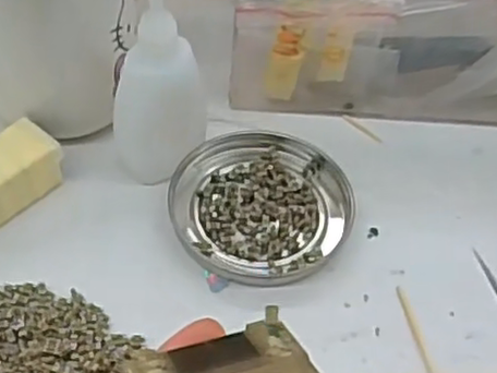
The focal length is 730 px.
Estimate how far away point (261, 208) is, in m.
0.33
